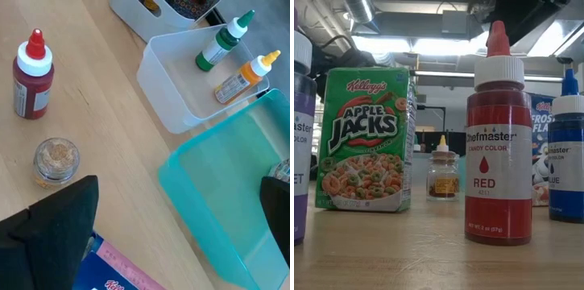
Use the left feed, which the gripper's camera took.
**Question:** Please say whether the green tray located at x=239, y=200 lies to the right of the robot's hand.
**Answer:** Yep

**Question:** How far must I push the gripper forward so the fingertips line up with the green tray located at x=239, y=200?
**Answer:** 23.7 centimeters

